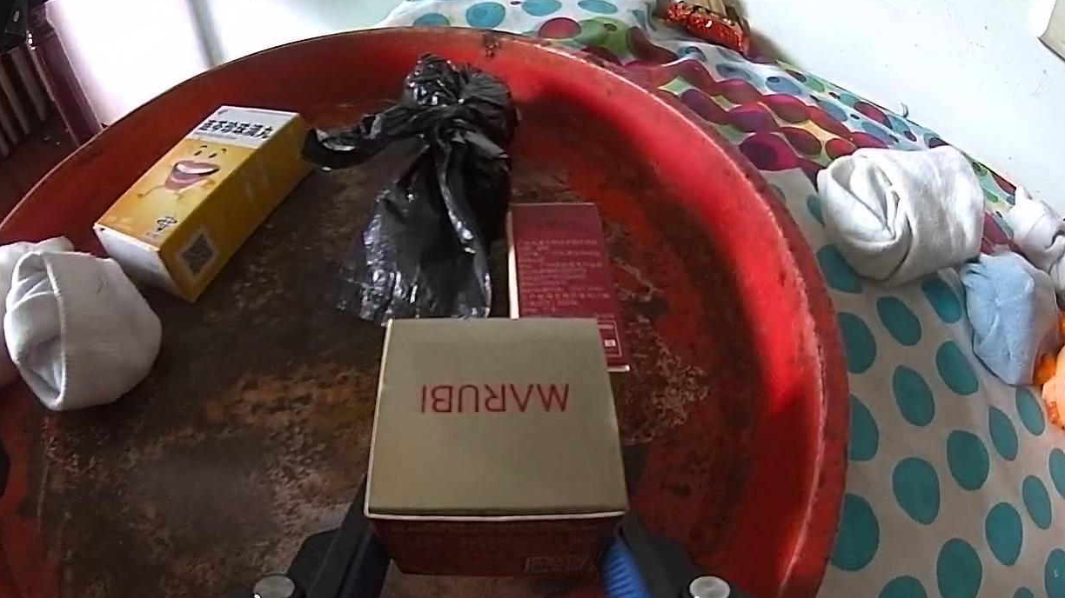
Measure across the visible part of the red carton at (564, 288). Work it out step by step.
True size ≈ 2.8 cm
Edge pixels: (509, 290), (613, 287)
Apparent size = √((613 − 509)² + (290 − 287)²) = 104 px
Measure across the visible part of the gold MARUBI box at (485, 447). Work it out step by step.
True size ≈ 4.4 cm
Edge pixels: (368, 450), (621, 444)
Apparent size = √((621 − 368)² + (450 − 444)²) = 253 px
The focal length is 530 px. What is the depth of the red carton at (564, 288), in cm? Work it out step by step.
Depth = focal length × true size ÷ apparent size = 530 × 2.8 ÷ 104 = 14.3 cm
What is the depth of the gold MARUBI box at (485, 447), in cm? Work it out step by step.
Depth = focal length × true size ÷ apparent size = 530 × 4.4 ÷ 253 = 9.2 cm
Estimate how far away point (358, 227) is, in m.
0.200
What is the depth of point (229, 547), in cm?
13.0
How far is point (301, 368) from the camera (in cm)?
16.4
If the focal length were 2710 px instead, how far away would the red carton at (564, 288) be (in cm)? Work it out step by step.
Depth = focal length × true size ÷ apparent size = 2710 × 2.8 ÷ 104 = 73.0 cm
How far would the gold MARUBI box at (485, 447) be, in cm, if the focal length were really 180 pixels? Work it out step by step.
Depth = focal length × true size ÷ apparent size = 180 × 4.4 ÷ 253 = 3.1 cm
